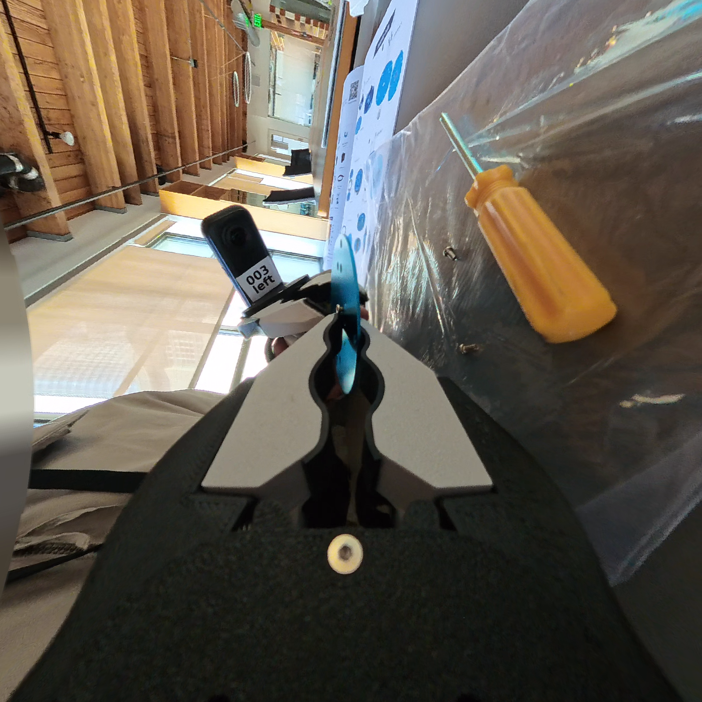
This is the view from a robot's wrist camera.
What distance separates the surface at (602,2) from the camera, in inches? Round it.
approximately 3 inches
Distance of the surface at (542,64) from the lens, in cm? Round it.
approximately 10 centimetres
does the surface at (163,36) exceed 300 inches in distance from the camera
nope
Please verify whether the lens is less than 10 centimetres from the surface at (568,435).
yep
